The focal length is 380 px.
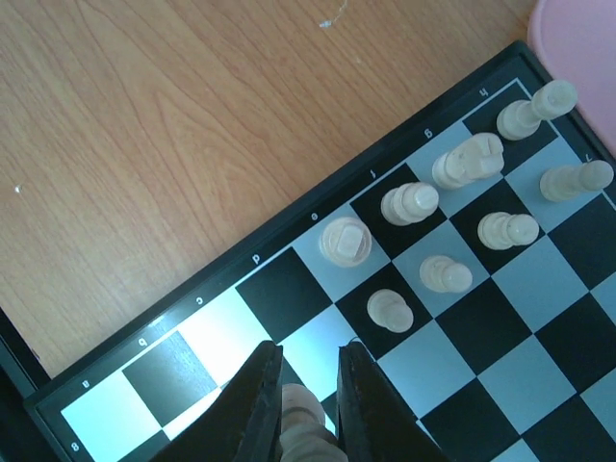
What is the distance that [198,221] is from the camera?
0.611 ft

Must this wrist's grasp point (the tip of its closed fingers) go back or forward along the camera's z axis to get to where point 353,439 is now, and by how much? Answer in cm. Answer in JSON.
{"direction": "back", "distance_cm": 3.6}

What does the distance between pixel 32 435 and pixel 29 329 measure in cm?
4.8

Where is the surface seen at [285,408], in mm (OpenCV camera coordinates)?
(-6, 48, 101)

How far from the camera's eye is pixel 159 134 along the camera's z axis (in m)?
0.188

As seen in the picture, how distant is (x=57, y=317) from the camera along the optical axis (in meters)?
0.185

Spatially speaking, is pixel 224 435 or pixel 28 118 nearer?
pixel 224 435

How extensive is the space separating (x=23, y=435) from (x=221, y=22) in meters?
0.216

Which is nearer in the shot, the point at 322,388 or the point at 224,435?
the point at 224,435

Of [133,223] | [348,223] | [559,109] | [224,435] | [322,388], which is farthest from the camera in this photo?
[133,223]

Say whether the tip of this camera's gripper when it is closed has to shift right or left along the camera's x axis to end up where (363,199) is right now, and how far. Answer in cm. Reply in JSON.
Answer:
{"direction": "right", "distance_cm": 2.3}

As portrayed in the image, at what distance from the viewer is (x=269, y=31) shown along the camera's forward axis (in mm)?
189

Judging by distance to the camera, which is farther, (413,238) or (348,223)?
(413,238)

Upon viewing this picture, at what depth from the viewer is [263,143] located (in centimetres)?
18.7

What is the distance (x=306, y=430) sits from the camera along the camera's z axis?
0.085 m

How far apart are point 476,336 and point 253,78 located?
16.2 cm

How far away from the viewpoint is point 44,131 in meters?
0.189

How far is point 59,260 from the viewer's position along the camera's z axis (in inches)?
7.33

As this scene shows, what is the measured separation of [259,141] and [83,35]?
0.106m

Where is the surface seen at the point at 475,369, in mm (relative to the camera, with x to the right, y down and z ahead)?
(74, 61, 166)

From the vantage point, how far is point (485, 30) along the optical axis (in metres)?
0.188

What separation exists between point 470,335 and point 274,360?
120 mm

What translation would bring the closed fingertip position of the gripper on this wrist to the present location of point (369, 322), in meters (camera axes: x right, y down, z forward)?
(0.026, 0.007, 0.071)

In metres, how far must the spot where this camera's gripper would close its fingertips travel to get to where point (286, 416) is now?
0.016

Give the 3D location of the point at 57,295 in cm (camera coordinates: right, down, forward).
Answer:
(-12.5, 3.2, 18.6)

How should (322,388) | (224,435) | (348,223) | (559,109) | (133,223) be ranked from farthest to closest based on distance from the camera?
(133,223), (322,388), (559,109), (348,223), (224,435)
